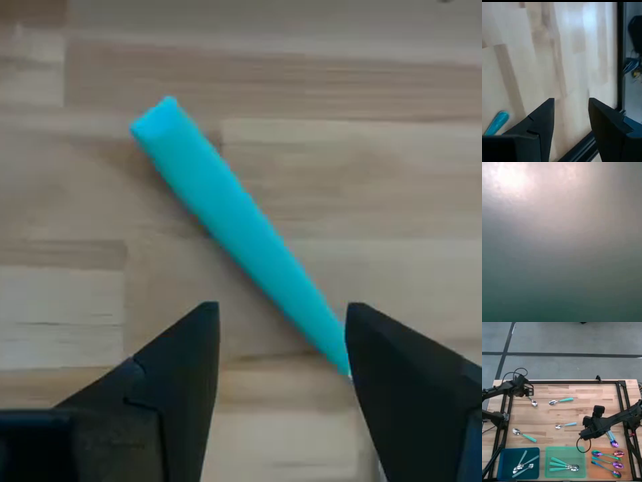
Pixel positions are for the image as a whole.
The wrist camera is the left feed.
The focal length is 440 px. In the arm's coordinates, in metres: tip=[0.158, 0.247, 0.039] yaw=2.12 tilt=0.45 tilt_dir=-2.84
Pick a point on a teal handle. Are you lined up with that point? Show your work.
Teal handle: at (229, 220)
Spot straight below the gripper: (257, 309)
Error right in the picture ≈ -0.012 m
Error up in the picture ≈ 0.031 m
Picture right, in the arm's axes = (cos(yaw), sin(yaw)) = (cos(2.12), sin(2.12)) = (-0.522, 0.853)
Picture up, in the arm's axes = (-sin(yaw), cos(yaw)) = (-0.853, -0.522)
Move = error right * picture right + error up * picture up = -0.012 * (-0.522, 0.853) + 0.031 * (-0.853, -0.522) = (-0.020, -0.026) m
Goal = tip + move = (0.158, 0.247) + (-0.020, -0.026) = (0.138, 0.221) m
Length of the move = sqrt((-0.020)^2 + (-0.026)^2) = 0.033 m
Lined up (within 0.02 m)? 0.033 >= 0.02, so no
